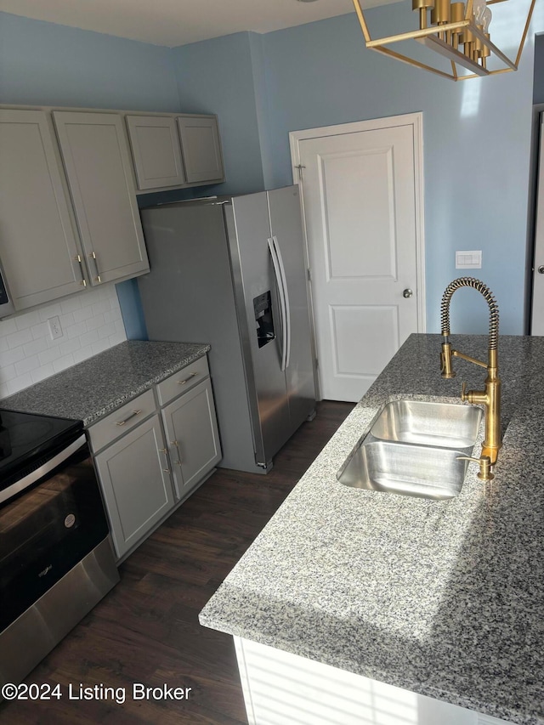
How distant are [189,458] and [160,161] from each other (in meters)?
1.76

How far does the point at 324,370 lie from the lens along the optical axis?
443cm

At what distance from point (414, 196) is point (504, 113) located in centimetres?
70

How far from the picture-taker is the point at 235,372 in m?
3.35

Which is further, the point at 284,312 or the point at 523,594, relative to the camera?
the point at 284,312

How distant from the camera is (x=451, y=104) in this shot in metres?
3.44

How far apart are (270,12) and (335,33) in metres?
0.55

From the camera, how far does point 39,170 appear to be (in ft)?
8.12

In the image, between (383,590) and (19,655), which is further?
(19,655)

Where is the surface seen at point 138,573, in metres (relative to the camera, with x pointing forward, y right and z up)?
(2.74, -0.66, -1.04)

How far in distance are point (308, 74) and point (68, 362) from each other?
97.0 inches

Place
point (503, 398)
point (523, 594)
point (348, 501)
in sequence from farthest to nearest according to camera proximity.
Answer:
point (503, 398), point (348, 501), point (523, 594)

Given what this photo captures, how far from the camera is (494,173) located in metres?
3.48

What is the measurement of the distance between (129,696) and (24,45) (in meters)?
2.98

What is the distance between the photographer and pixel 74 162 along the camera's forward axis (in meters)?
2.65

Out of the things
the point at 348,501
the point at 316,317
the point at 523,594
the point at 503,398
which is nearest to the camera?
the point at 523,594

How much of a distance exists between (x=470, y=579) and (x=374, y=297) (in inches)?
119

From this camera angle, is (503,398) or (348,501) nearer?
(348,501)

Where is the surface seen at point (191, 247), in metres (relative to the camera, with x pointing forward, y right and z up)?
(3.19, -0.46, 0.66)

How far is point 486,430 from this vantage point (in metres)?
1.58

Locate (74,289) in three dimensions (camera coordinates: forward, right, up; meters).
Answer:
(2.71, -0.96, 0.36)

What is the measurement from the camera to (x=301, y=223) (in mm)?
3824

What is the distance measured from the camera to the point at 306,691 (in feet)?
4.07
